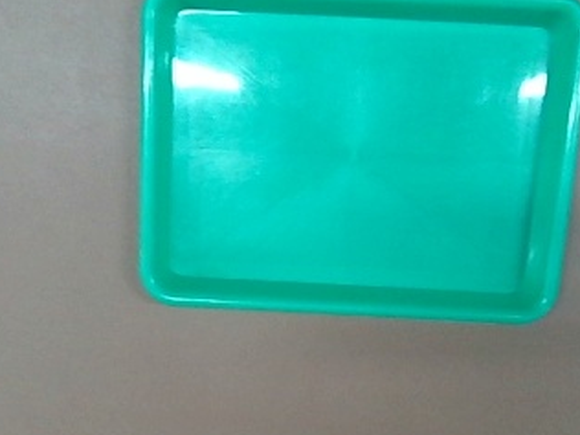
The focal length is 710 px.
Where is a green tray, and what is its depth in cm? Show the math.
Pixel: (364, 149)
Edges: (141, 141), (575, 160)
Span in pixels = √((575 − 141)² + (160 − 141)²) = 434 px
Physical span ≈ 33.9 cm
Depth = focal length × physical span / span in pixels = 710 × 33.9 / 434 = 55.5 cm
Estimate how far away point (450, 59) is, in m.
0.556
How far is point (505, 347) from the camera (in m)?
0.609
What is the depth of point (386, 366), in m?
0.614
